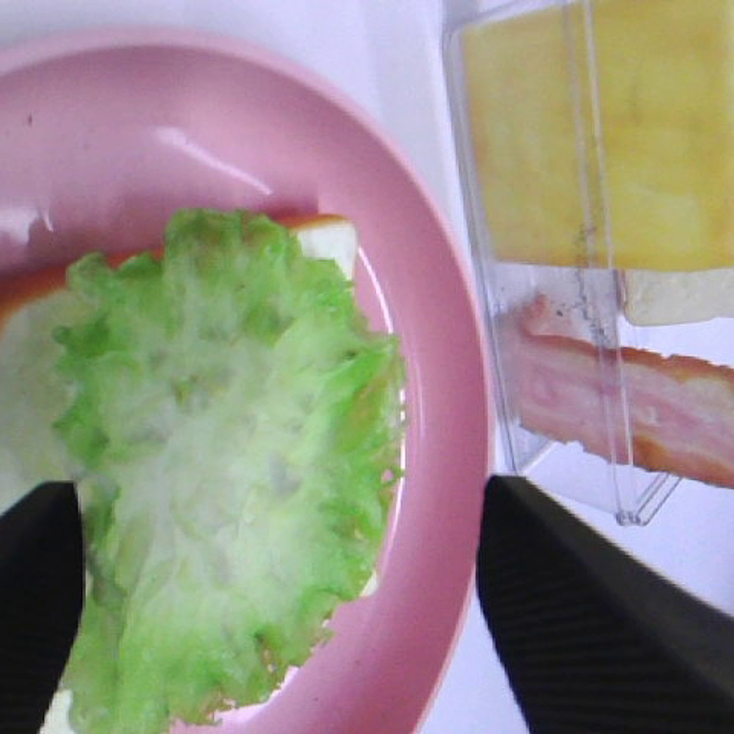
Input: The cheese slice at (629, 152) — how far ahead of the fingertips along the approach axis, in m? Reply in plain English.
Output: The gripper's remaining advance to be level with the cheese slice at (629, 152) is 0.122 metres.
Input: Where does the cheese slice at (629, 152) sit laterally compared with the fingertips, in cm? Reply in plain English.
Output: Measured left/right from the fingertips, the cheese slice at (629, 152) sits 10.4 centimetres right.
